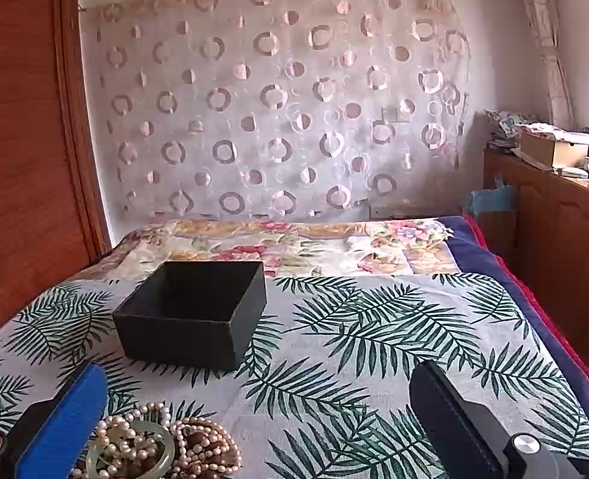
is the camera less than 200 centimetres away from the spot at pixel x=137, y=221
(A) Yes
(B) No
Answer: B
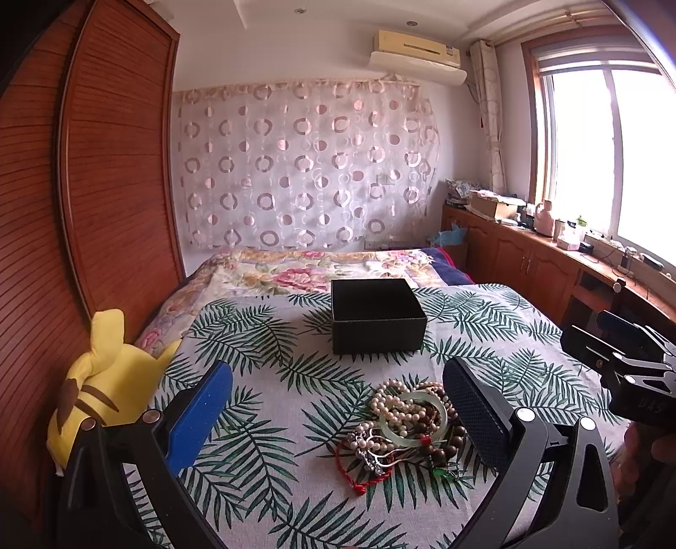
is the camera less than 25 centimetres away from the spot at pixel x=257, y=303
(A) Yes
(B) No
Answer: B
